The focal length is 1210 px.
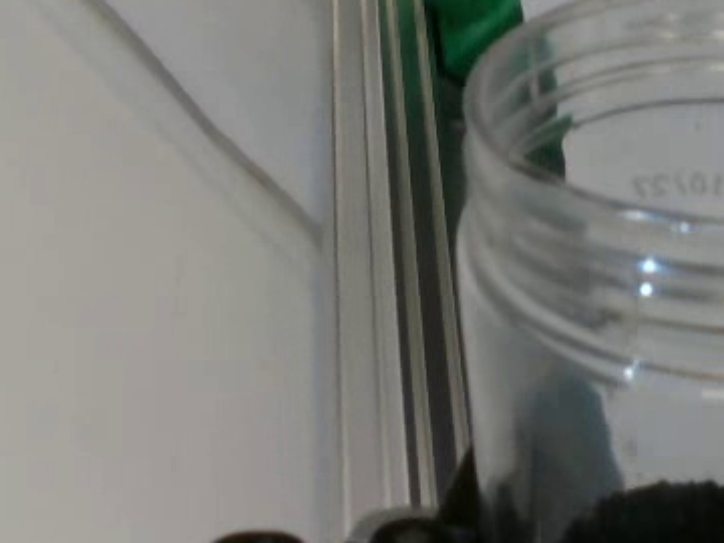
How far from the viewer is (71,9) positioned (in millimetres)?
732

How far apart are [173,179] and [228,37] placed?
0.513ft

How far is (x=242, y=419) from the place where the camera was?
651mm

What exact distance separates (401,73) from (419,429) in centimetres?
29.2

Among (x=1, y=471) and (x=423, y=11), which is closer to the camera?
(x=1, y=471)

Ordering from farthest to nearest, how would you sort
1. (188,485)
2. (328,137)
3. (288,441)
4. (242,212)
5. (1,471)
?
1. (328,137)
2. (242,212)
3. (288,441)
4. (188,485)
5. (1,471)

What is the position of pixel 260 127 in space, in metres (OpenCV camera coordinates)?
(-0.066, -0.094, 0.798)

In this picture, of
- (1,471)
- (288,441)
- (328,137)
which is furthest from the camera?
(328,137)

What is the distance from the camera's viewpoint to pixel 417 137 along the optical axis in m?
0.77

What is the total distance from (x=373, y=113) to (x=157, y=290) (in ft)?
0.64

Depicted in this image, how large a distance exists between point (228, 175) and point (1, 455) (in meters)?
0.26

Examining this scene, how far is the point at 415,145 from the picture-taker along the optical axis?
75.9 cm

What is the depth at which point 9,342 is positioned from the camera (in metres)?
0.58

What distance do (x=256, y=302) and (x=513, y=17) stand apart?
1.019 feet

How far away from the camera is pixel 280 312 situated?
71.7 centimetres

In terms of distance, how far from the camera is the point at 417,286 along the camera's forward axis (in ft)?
2.19

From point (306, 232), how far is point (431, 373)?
17.2 centimetres

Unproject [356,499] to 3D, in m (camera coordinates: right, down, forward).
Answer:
(-0.002, 0.113, 0.604)

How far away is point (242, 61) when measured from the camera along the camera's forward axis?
0.82 meters

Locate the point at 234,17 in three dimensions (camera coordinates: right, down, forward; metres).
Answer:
(-0.088, -0.176, 0.847)

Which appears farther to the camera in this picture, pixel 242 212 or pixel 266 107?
pixel 266 107

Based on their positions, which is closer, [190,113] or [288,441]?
[288,441]

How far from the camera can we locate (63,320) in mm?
606
